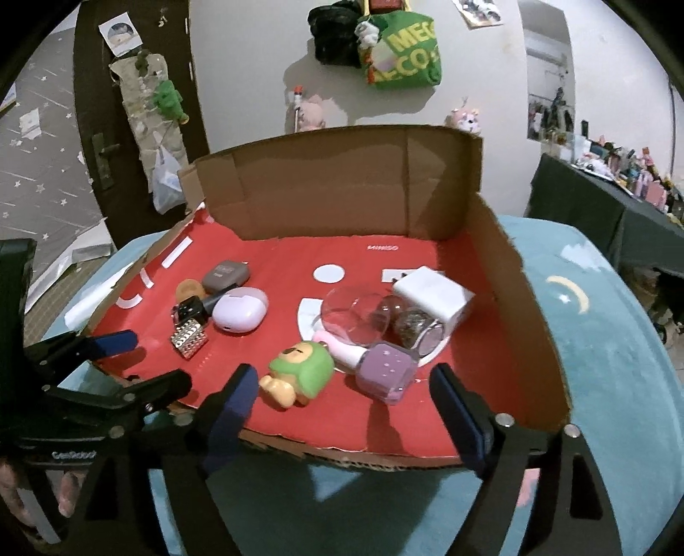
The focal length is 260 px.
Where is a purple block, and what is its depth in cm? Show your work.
Location: (388, 367)
Opposite edges: (374, 396), (399, 346)
Span in pixels = √((399 − 374)² + (396 − 346)²) = 56 px
Real span ≈ 3.7 cm
Distance = focal length × real span / span in pixels = 260 × 3.7 / 56 = 17.2 cm
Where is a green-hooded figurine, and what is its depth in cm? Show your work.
Location: (302, 369)
Opposite edges: (279, 353), (318, 392)
Span in pixels = √((318 − 279)² + (392 − 353)²) = 55 px
Real span ≈ 3.4 cm
Distance = focal length × real span / span in pixels = 260 × 3.4 / 55 = 16.1 cm
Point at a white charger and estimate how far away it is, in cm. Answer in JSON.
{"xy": [438, 296], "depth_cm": 19.7}
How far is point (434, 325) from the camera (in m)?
0.17
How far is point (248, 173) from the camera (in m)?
0.29
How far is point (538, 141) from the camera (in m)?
0.85
